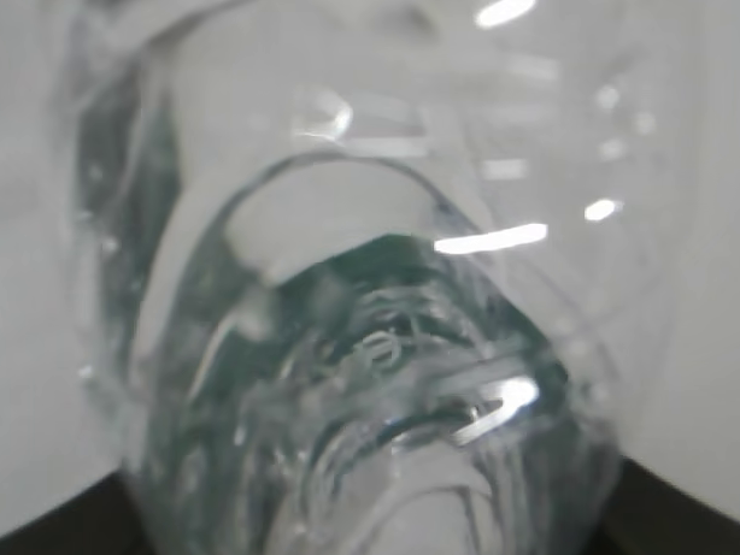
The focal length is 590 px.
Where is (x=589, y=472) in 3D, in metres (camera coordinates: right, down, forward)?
(0.029, 0.026, 0.080)

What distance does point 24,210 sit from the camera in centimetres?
25.8

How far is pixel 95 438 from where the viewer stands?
0.879 feet

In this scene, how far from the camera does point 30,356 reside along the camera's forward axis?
253 millimetres

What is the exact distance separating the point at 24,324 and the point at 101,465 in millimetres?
71

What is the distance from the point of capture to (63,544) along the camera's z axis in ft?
0.212

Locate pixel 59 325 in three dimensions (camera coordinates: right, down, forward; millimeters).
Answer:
(-136, 21, 264)

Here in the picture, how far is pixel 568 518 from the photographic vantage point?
0.250 feet

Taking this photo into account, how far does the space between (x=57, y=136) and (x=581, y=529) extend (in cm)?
27.7

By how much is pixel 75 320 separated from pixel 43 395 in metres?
0.034

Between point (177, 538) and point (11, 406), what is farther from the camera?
point (11, 406)

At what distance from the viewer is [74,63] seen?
0.279 metres

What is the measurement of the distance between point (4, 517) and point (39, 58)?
196 mm

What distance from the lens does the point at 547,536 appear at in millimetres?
85

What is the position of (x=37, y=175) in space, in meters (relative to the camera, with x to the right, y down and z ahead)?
(-0.146, -0.045, 0.263)

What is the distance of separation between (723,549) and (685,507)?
10 millimetres

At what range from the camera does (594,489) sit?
0.249ft

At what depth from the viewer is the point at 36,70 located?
0.876 feet

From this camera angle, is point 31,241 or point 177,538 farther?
point 31,241
